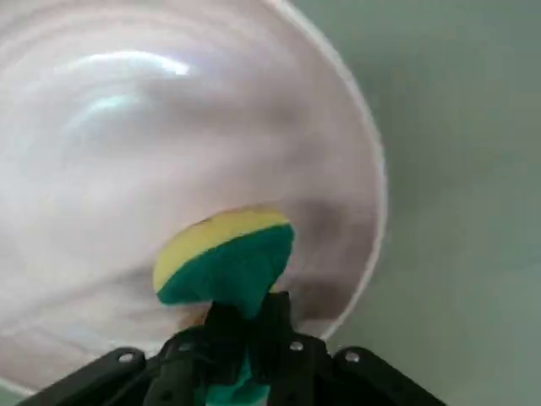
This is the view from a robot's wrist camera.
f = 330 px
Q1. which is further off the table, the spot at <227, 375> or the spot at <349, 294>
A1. spot at <227, 375>

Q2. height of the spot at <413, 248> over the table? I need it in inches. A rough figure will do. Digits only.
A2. 0

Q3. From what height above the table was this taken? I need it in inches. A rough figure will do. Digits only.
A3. 6

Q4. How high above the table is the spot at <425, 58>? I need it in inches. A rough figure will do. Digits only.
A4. 0

